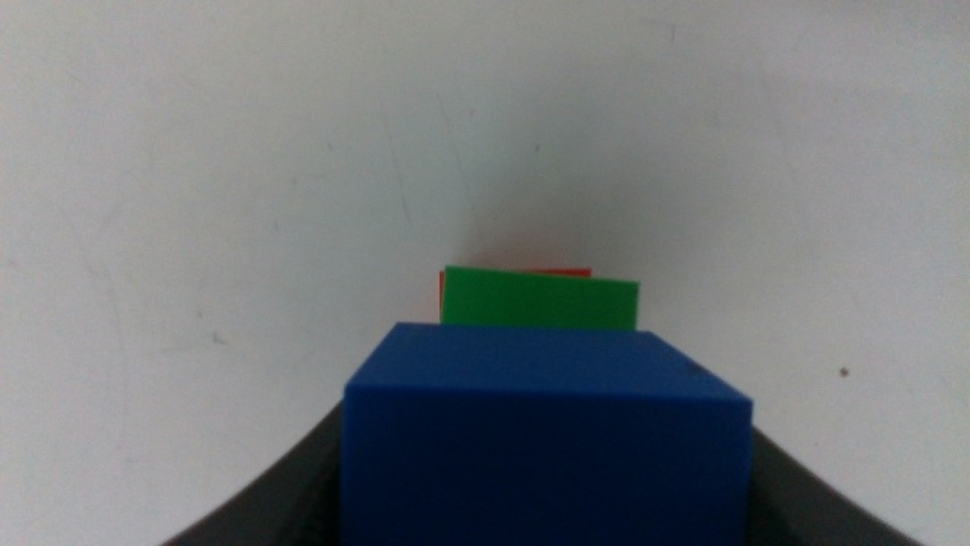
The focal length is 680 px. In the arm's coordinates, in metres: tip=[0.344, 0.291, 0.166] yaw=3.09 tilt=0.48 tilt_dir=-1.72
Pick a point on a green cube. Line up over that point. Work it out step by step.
Green cube: pixel (538, 298)
Where the gripper would land: (517, 461)
Error right in the picture ~ 0.010 m
Error up in the picture ~ 0.034 m
Picture right, in the arm's axes = (cos(yaw), sin(yaw)) = (cos(3.09), sin(3.09)) = (-0.999, 0.052)
Picture up, in the arm's axes = (-sin(yaw), cos(yaw)) = (-0.052, -0.999)
Move = error right * picture right + error up * picture up = 0.010 * (-0.999, 0.052) + 0.034 * (-0.052, -0.999) = (-0.012, -0.033) m
Goal = tip + move = (0.344, 0.291) + (-0.012, -0.033) = (0.332, 0.258) m
Distance to move = sqrt((-0.012)**2 + (-0.033)**2) = 0.035 m
Lined up already (within 0.02 m)? 0.035 >= 0.02, so no
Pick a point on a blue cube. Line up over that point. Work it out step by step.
Blue cube: pixel (546, 442)
Where the gripper would land: (517, 461)
Error right in the picture ~ 0.002 m
Error up in the picture ~ 0.006 m
Picture right, in the arm's axes = (cos(yaw), sin(yaw)) = (cos(3.09), sin(3.09)) = (-0.999, 0.052)
Picture up, in the arm's axes = (-sin(yaw), cos(yaw)) = (-0.052, -0.999)
Move = error right * picture right + error up * picture up = 0.002 * (-0.999, 0.052) + 0.006 * (-0.052, -0.999) = (-0.002, -0.006) m
Goal = tip + move = (0.344, 0.291) + (-0.002, -0.006) = (0.342, 0.285) m
Distance to move = sqrt((-0.002)**2 + (-0.006)**2) = 0.006 m
Lined up already (within 0.02 m)? 0.006 < 0.02, so yes
